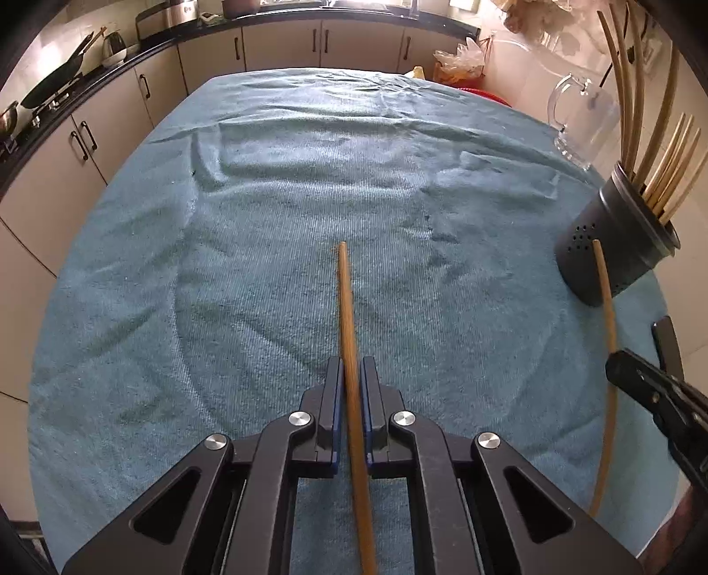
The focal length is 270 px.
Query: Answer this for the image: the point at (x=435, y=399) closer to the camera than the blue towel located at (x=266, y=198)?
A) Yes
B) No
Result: A)
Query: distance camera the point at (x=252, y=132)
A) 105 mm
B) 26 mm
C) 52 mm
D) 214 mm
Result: D)
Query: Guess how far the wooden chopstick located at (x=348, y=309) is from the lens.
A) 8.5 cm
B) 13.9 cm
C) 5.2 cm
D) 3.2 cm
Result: B)
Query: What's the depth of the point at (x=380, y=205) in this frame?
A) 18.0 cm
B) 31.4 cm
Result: A)
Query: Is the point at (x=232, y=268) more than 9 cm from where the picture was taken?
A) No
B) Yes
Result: B)
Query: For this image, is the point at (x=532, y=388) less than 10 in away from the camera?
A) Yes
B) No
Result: A)
